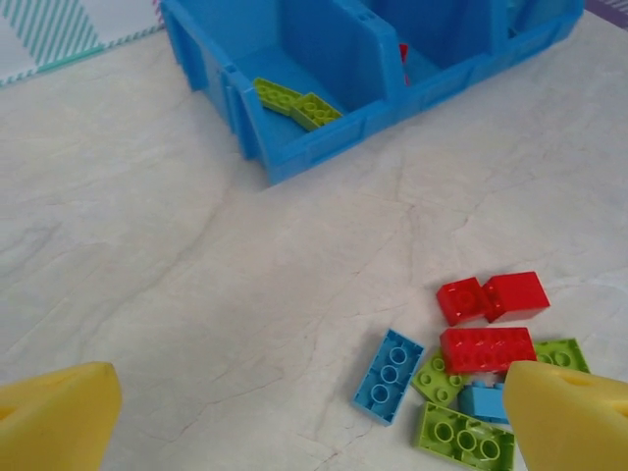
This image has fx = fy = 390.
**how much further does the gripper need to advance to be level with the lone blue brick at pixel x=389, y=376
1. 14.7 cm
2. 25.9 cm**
1.

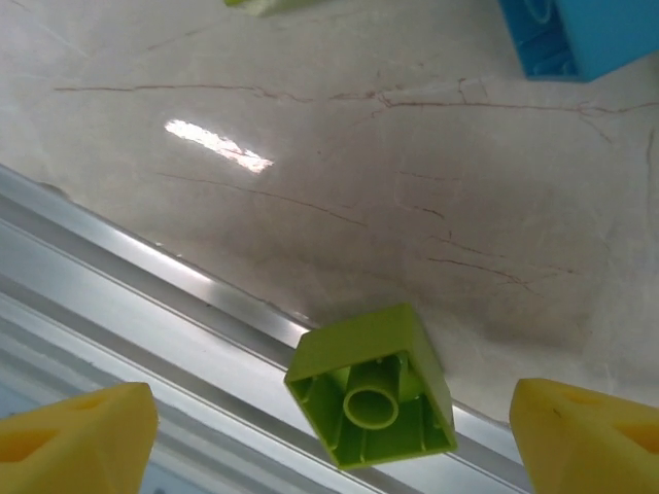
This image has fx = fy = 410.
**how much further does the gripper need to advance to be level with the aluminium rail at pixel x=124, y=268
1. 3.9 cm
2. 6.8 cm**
1.

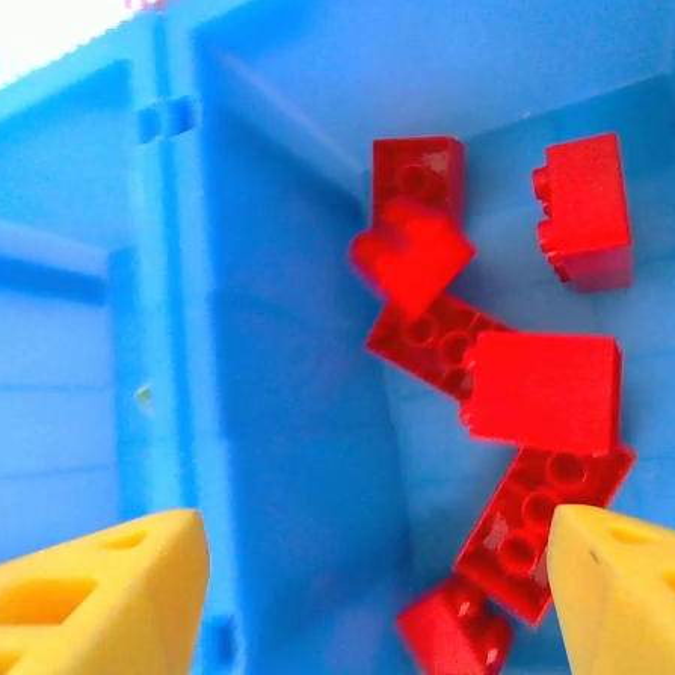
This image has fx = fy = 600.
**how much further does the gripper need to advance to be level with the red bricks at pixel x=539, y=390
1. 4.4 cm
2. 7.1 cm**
2.

